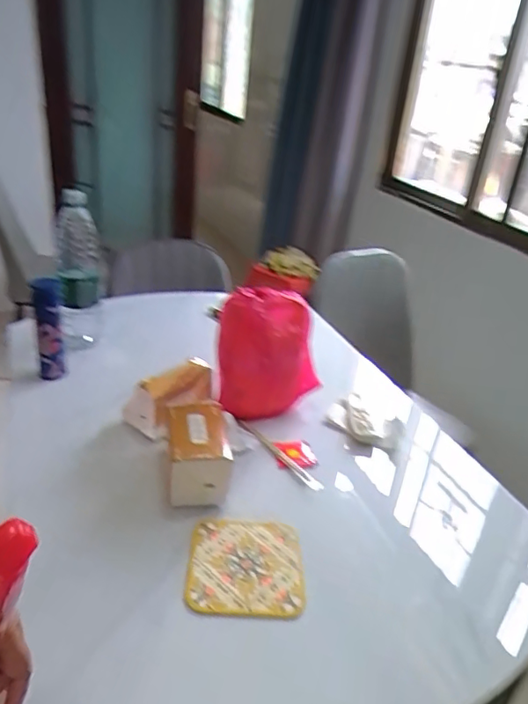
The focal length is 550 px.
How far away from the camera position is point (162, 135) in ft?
7.61

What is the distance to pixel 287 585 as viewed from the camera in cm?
71.9

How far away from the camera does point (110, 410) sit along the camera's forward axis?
1.03 metres

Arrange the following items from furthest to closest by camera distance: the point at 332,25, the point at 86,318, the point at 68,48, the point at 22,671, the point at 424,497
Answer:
1. the point at 424,497
2. the point at 68,48
3. the point at 332,25
4. the point at 86,318
5. the point at 22,671

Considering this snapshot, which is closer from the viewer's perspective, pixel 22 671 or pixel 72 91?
pixel 22 671

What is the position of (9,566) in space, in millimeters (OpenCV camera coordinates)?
(-132, 111, 287)

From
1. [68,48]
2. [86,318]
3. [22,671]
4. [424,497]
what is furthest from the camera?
[424,497]

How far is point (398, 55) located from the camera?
1.53 m

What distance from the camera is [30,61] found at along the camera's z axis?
2122 millimetres

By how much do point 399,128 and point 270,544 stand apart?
1663 mm

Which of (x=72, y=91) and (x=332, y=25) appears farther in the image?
(x=72, y=91)

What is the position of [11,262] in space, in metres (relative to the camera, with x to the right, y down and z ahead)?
(-0.988, -0.349, 2.166)

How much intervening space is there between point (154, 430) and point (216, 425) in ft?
0.45

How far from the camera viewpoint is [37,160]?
2.21 m

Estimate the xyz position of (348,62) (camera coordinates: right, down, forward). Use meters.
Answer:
(0.273, -0.931, 1.786)

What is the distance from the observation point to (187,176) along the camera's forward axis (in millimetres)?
2419

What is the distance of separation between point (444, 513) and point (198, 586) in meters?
2.20

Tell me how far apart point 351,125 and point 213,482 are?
63.43 inches

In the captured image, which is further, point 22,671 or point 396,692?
point 396,692

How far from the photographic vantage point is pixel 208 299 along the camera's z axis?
4.820 ft

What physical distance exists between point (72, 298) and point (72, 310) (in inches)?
0.94

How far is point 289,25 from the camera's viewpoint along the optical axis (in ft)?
7.11

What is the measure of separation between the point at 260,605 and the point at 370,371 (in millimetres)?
692
